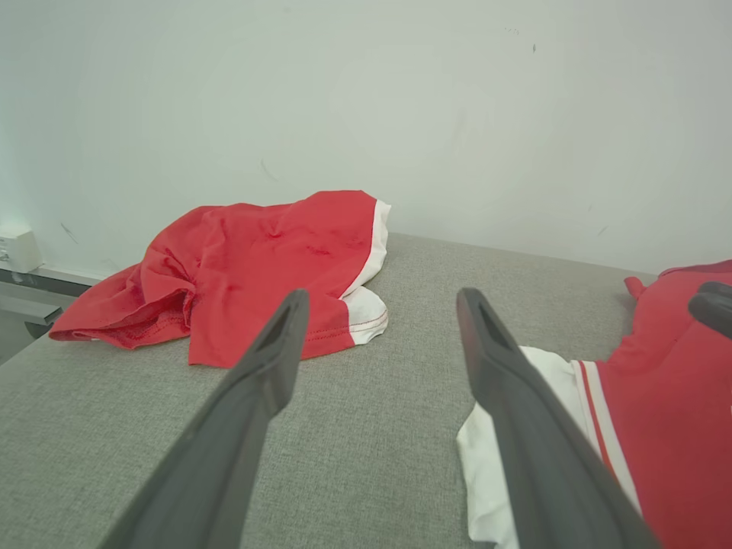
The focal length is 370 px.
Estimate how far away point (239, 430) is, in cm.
6.9
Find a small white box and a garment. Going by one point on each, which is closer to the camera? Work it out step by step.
Small white box: at (10, 239), depth ~ 72.1 cm
Garment: at (241, 252), depth ~ 36.2 cm
Comparison: 36.2 < 72.1
Closer to the camera: garment
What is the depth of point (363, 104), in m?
0.560
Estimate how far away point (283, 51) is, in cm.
54.1
